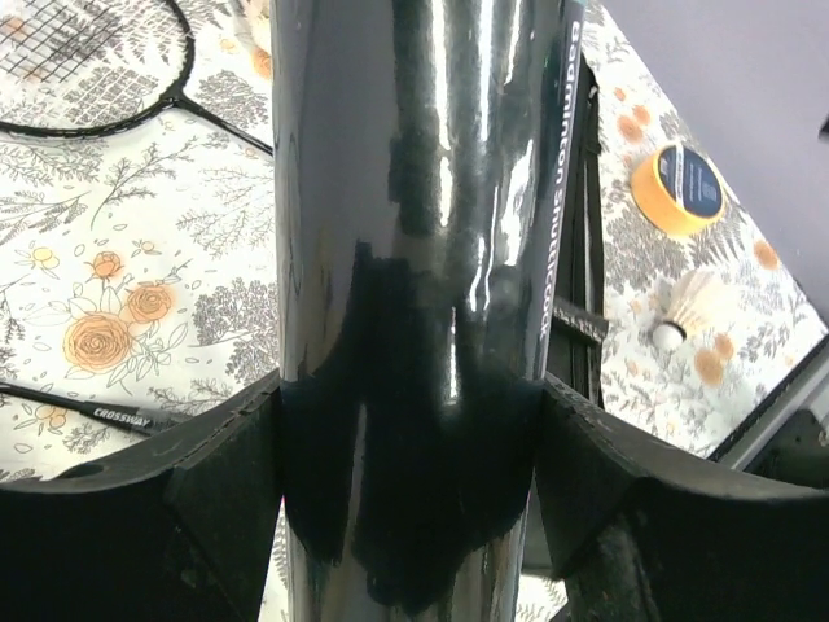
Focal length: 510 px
grip width for the shuttlecock at pixel (x=704, y=303): 5.5 centimetres.
the shuttlecock at pixel (x=704, y=303) longest visible dimension: 8.2 centimetres.
nearest pick (the shuttlecock at pixel (x=704, y=303), the tube): The tube.
